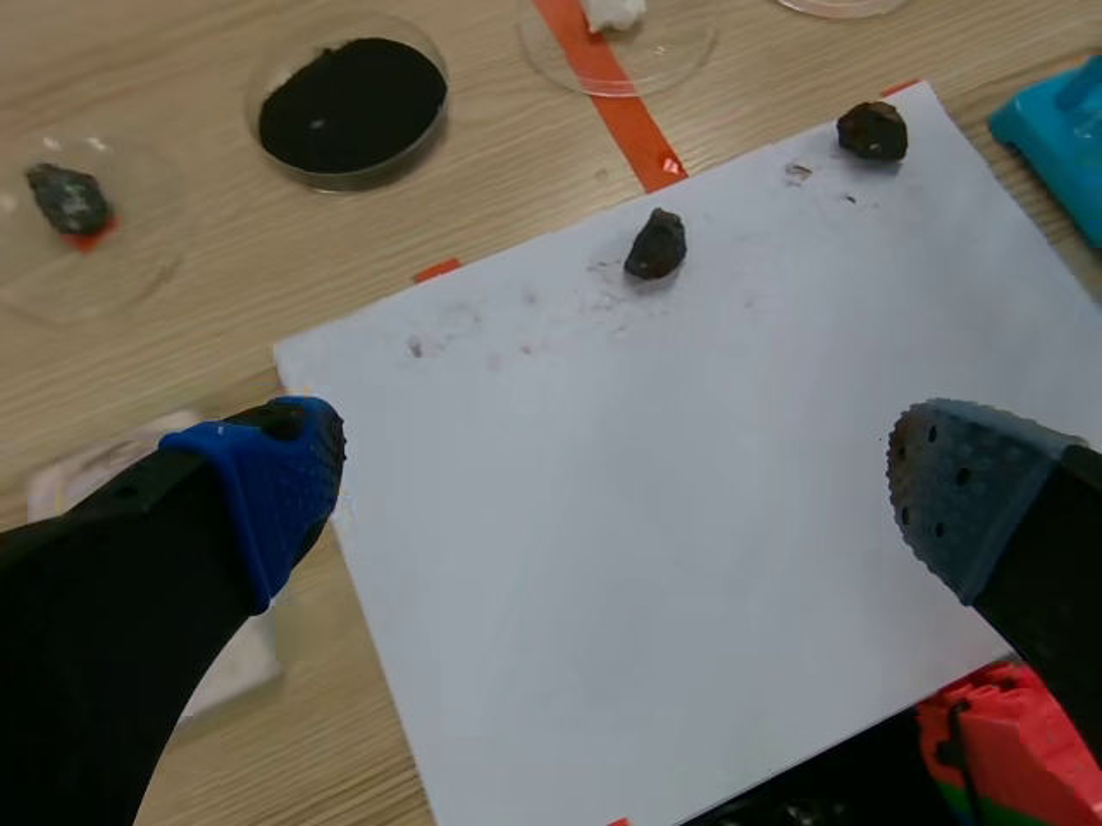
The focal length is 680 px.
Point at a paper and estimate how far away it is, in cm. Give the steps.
Position in the image: (689, 551)
Edge pixels: (625, 205), (839, 741)
Apparent size = sqrt((839 - 625)**2 + (741 - 205)**2) = 577 px
True size ~ 21.1 cm
Distance = focal length * true size / apparent size = 680 * 21.1 / 577 = 24.9 cm
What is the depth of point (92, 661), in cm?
6.5
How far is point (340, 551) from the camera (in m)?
0.238
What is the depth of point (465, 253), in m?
0.275
